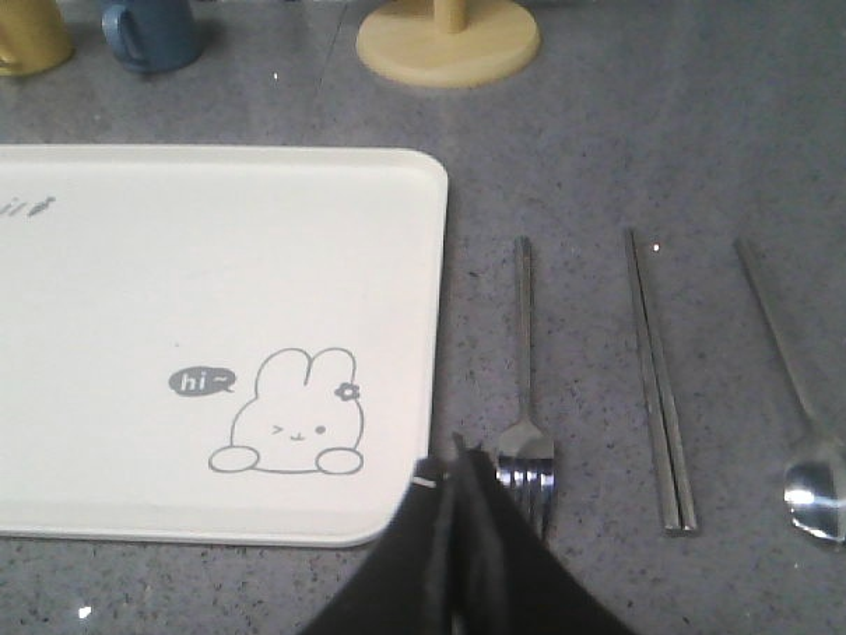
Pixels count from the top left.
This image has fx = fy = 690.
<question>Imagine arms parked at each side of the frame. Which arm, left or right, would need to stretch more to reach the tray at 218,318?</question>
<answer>Right</answer>
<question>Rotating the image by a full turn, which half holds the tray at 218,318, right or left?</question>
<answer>Left</answer>
